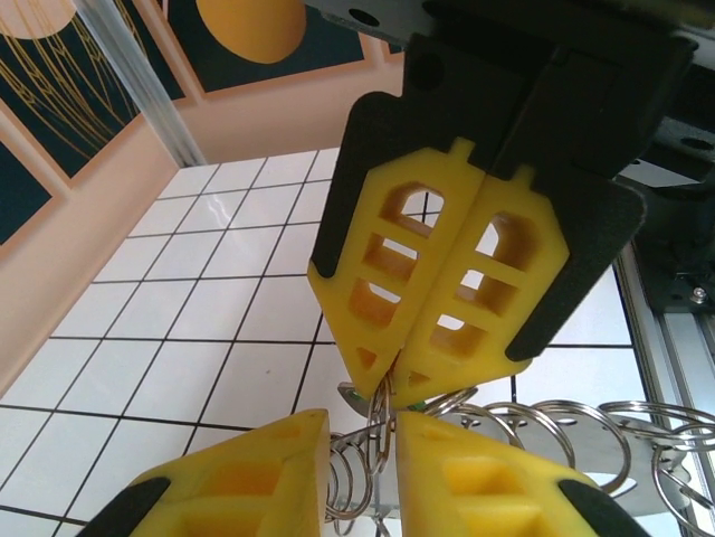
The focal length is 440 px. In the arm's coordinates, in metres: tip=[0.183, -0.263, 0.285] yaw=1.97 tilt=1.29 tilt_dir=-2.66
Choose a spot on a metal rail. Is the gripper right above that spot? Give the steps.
Metal rail: pixel (670, 324)
Where the gripper would land: below the picture
Error right in the picture ≈ 0.206 m
Error up in the picture ≈ 0.202 m
Picture right, in the arm's axes = (cos(yaw), sin(yaw)) = (cos(1.97), sin(1.97)) = (-0.389, 0.921)
Picture up, in the arm's axes = (-sin(yaw), cos(yaw)) = (-0.921, -0.389)
Move = error right × picture right + error up × picture up = 0.206 × (-0.389, 0.921) + 0.202 × (-0.921, -0.389) = (-0.266, 0.111) m
Target = tip + move = (0.183, -0.263) + (-0.266, 0.111) = (-0.083, -0.152) m
Length of the move = √((-0.266)² + 0.111²) = 0.288 m
Lined up (within 0.02 m)? 0.288 ≥ 0.02, so no
